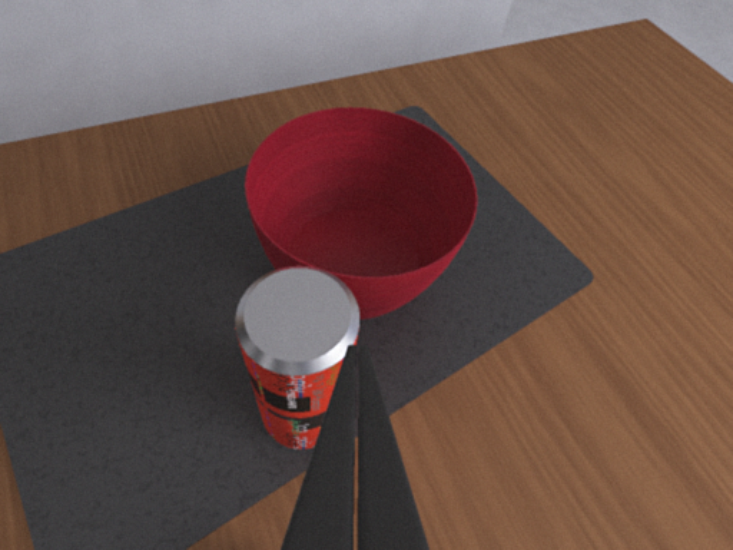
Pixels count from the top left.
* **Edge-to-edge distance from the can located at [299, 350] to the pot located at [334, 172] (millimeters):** 24 mm
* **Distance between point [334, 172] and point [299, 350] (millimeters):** 225 mm
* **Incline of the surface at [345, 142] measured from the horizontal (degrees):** 80 degrees
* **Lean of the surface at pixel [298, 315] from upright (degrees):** 90 degrees
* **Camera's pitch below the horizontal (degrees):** 56 degrees
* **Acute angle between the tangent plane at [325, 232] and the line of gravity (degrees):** 90 degrees
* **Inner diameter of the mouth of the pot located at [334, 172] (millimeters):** 148 mm
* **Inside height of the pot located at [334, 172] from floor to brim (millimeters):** 88 mm
